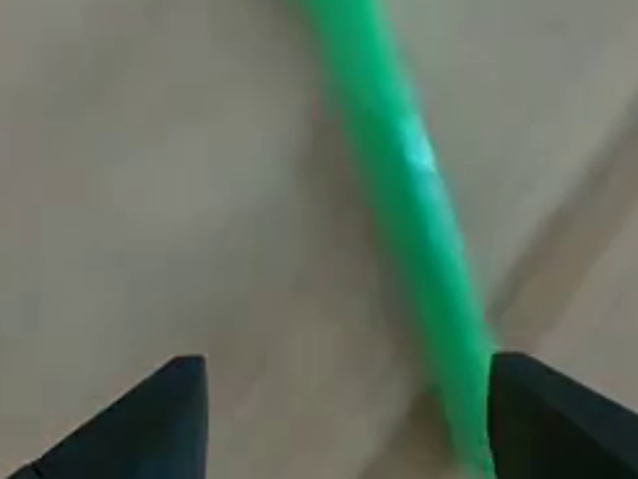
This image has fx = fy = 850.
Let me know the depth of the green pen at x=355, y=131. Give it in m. ~0.129 metres.
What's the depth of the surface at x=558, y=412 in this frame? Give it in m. ~0.088 metres.
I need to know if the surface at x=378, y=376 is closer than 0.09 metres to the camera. No.
